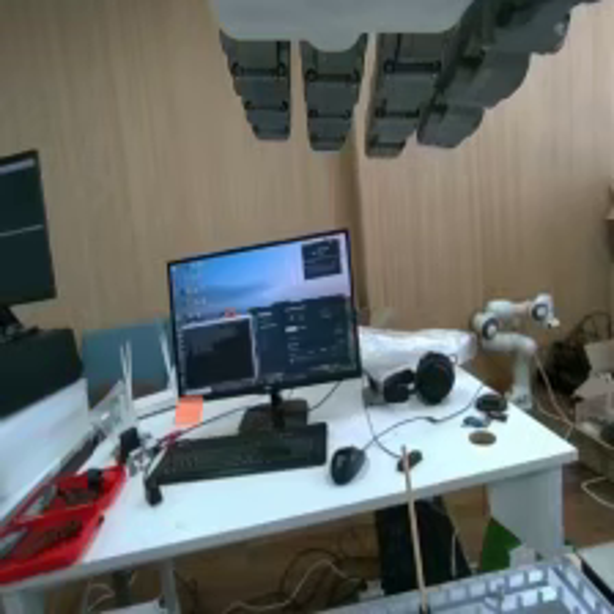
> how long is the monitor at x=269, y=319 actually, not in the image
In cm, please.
Along its longest axis, the monitor at x=269, y=319 measures 53.7 cm.
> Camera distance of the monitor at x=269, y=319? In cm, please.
Relative to the camera, the monitor at x=269, y=319 sits at a depth of 108.8 cm.
